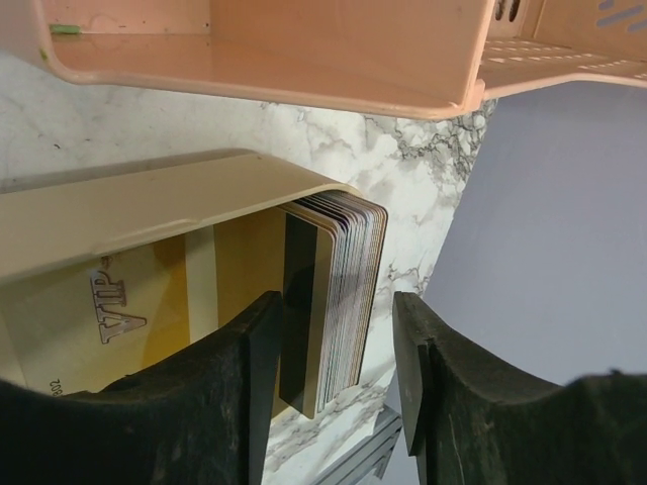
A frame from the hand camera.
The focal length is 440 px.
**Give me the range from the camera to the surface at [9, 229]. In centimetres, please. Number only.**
9.6

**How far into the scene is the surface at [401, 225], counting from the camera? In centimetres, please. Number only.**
30.2

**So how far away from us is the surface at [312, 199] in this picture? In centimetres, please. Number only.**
14.0

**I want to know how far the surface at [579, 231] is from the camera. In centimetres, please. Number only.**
35.1

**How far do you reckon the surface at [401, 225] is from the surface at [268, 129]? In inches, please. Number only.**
6.0

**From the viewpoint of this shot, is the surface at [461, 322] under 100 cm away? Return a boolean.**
True

